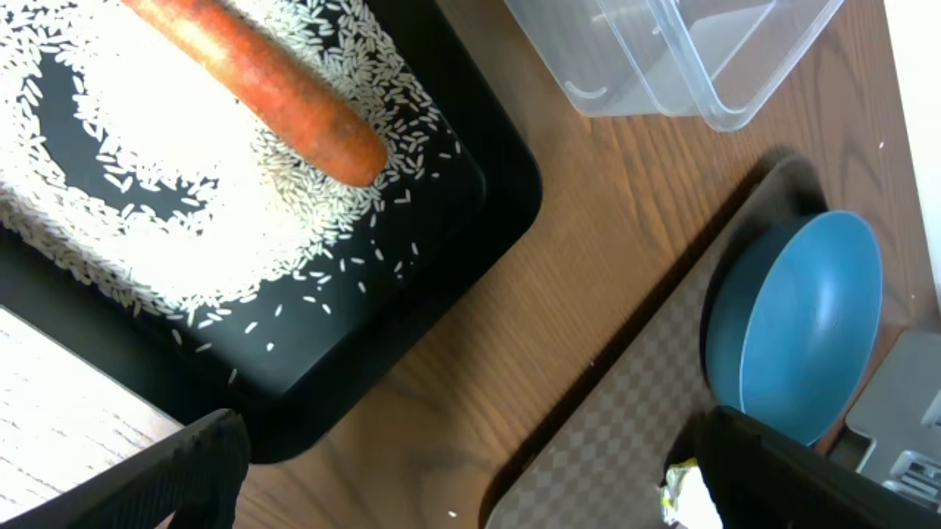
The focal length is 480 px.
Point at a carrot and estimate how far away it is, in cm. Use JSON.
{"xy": [299, 108], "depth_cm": 18.8}
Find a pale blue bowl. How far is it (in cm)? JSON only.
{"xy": [799, 300], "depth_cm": 42.4}
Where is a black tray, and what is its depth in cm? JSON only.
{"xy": [302, 382], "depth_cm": 23.4}
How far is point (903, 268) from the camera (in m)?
0.55
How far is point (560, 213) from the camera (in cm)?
29.6
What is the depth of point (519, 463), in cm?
31.8
